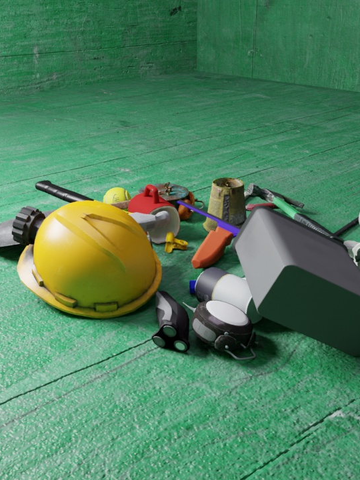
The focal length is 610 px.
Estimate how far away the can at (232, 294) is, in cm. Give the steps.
Edge pixels: (189, 287), (261, 316)
Physical size ≈ 12.7 cm
Size in pixels = √((261 - 189)² + (316 - 287)²) = 78 px
Depth = focal length · physical size / size in pixels = 610 · 12.7 / 78 = 99.3 cm
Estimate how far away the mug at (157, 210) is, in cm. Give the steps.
Edge pixels: (140, 192), (173, 236)
Physical size ≈ 11.6 cm
Size in pixels = √((173 - 140)² + (236 - 192)²) = 55 px
Depth = focal length · physical size / size in pixels = 610 · 11.6 / 55 = 128.7 cm
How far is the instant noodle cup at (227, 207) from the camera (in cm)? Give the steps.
Edge pixels: (215, 179), (215, 229)
Physical size ≈ 10.9 cm
Size in pixels = 229 - 179 = 50 px
Depth = focal length · physical size / size in pixels = 610 · 10.9 / 50 = 133.0 cm
